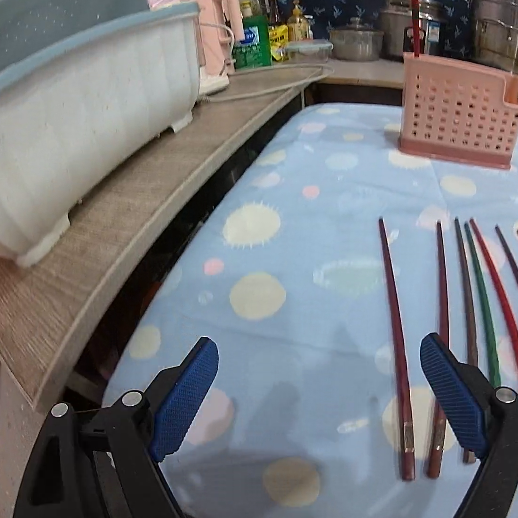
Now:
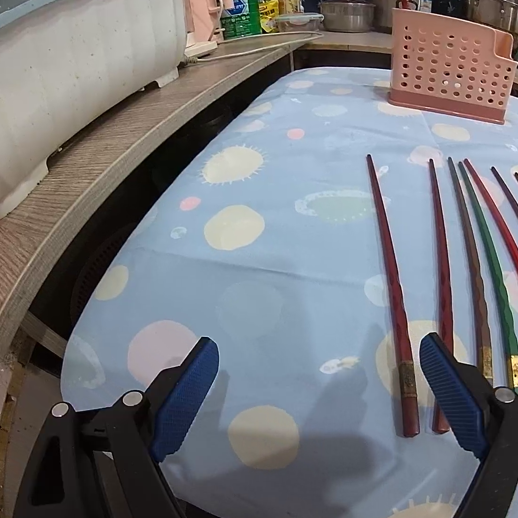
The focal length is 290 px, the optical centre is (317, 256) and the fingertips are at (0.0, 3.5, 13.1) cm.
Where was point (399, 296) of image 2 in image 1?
[403, 364]
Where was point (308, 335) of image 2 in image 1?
[326, 400]
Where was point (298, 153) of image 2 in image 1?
[314, 215]
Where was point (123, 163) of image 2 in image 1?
[149, 233]
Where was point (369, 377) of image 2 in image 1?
[377, 436]
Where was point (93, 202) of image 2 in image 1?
[124, 272]
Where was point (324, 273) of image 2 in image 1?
[339, 344]
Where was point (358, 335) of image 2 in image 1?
[368, 400]
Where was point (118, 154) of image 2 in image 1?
[142, 221]
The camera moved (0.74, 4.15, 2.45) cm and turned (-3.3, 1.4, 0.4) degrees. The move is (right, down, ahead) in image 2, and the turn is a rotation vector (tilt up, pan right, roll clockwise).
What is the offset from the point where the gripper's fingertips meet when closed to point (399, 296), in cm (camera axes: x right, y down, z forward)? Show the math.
Same point in image 1: (403, 364)
Lens distortion: too large to triangulate
Depth by eye ≈ 16.6 cm
Right of the camera ≈ 4.9 cm
Down from the camera ≈ 2.4 cm
Offset = (right, down, depth) − fingertips = (4.9, 2.4, 16.6) − (0.0, 3.5, 13.1) = (4.9, -1.1, 3.5) cm
Would closing now pinch that exact spot? no
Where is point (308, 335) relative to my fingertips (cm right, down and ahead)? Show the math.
Same point in image 1: (326, 400)
Lens distortion: too large to triangulate
Depth by eye ≈ 15.5 cm
Right of the camera = (x − centre x) × depth / focal length = (308 − 317) × 15.5 / 290 = -0.5 cm
Down from the camera = (y − centre y) × depth / focal length = (335 − 256) × 15.5 / 290 = 4.2 cm
Offset = (right, down, depth) − fingertips = (-0.5, 4.2, 15.5) − (0.0, 3.5, 13.1) = (-0.5, 0.7, 2.4) cm
Would closing now pinch that exact spot? no
